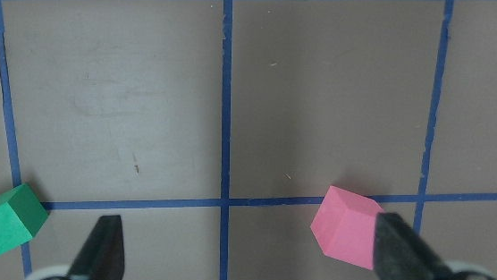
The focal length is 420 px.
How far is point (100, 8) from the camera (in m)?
0.43
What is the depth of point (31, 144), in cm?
46.9
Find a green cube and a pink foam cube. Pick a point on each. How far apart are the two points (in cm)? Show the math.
Green cube: at (12, 217), depth ~ 43.5 cm
Pink foam cube: at (342, 226), depth ~ 44.4 cm
Offset across the image ~ 34.6 cm
Depth offset = 44.4 - 43.5 = 0.9 cm
Total distance = sqrt(offset across the image**2 + depth offset**2) = sqrt(34.6**2 + 0.9**2) = 34.6 cm
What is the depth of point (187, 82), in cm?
46.0
